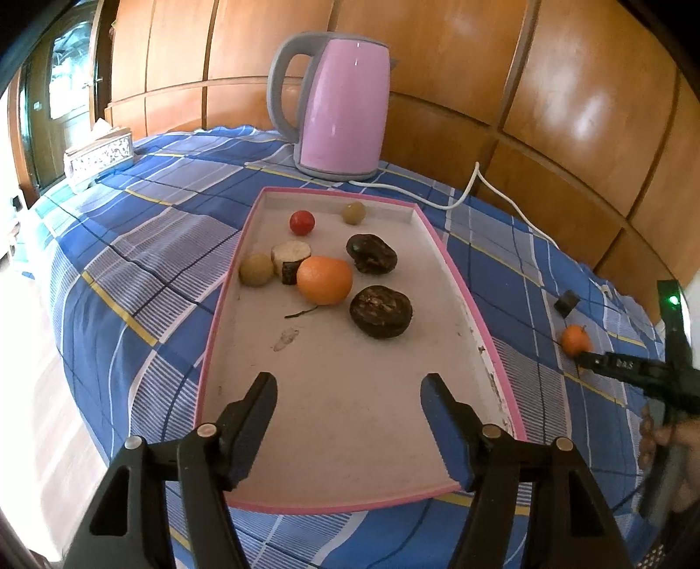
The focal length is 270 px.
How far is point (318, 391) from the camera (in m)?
0.164
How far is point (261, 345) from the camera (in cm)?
17.8
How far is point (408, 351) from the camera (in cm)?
19.6
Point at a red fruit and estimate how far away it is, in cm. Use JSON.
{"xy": [302, 222], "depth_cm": 25.9}
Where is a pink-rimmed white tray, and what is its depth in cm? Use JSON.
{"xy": [348, 441], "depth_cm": 14.4}
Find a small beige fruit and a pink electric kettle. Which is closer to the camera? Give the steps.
Small beige fruit: at (256, 269), depth ≈ 20.1 cm
Pink electric kettle: at (344, 97), depth ≈ 30.0 cm
Compare the depths: 20.1 < 30.0
Closer to the camera: small beige fruit
